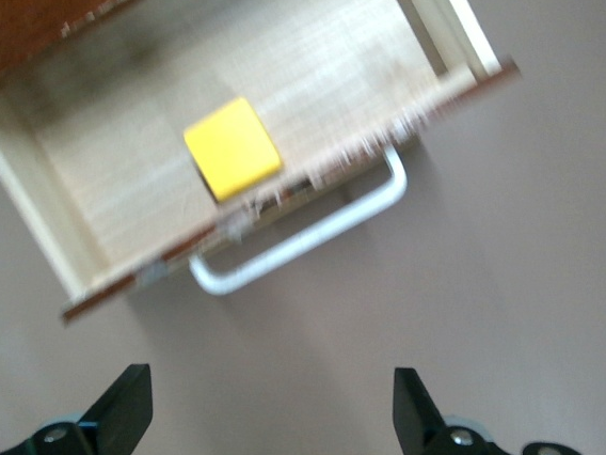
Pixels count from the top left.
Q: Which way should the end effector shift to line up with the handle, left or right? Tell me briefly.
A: For the handle, it's right.
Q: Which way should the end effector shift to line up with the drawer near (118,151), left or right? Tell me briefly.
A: For the drawer, it's left.
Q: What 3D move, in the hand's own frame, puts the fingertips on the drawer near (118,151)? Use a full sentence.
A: The gripper should go 0.131 m to the left, 0.100 m up and 0.169 m forward.
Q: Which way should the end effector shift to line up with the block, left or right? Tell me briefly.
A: For the block, it's left.
